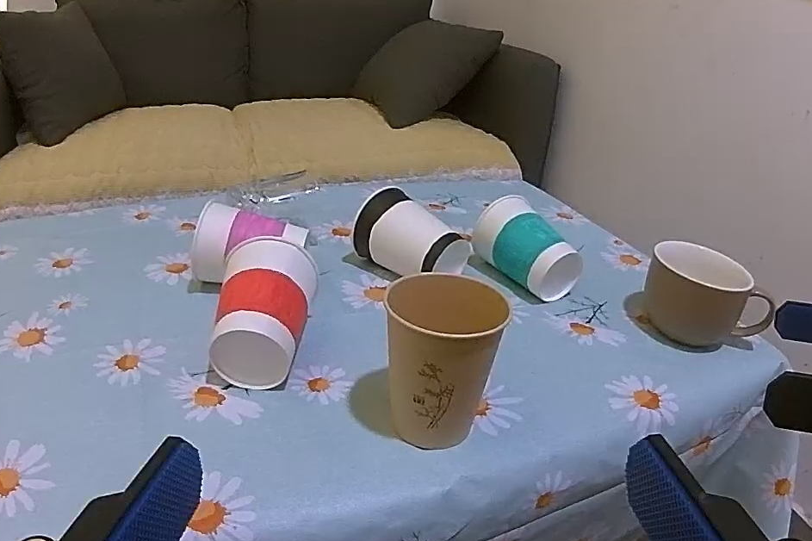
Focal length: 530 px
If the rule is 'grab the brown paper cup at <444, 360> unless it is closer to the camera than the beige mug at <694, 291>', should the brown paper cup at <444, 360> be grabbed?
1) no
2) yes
1) no
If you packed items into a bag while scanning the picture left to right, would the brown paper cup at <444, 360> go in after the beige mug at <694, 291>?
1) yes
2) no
2) no
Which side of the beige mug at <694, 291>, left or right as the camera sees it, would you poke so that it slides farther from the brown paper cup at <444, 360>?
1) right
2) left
2) left
